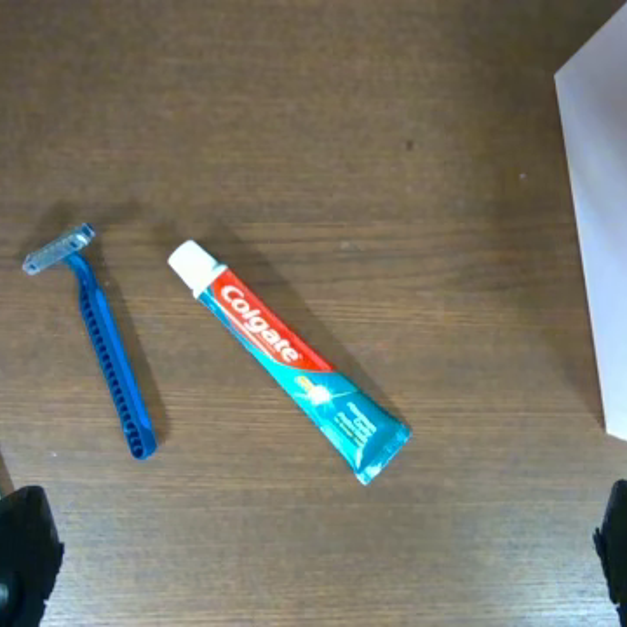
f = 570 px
How far do the arm's fingertips sit from the toothpaste tube located at (364, 434)? (in inches) Number only. 7.2
